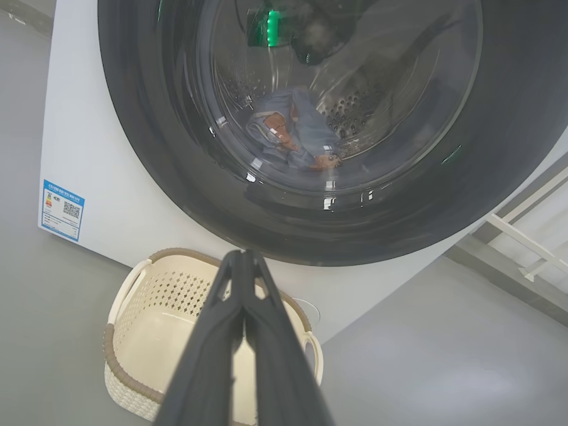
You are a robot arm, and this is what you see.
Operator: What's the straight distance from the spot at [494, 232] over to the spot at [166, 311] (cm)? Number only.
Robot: 170.0
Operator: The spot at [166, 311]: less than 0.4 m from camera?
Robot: no
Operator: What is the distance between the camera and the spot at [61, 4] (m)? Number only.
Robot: 0.306
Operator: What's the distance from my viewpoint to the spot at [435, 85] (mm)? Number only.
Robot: 339
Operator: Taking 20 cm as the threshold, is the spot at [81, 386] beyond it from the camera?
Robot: yes
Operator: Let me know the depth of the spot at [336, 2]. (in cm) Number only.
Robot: 31.4
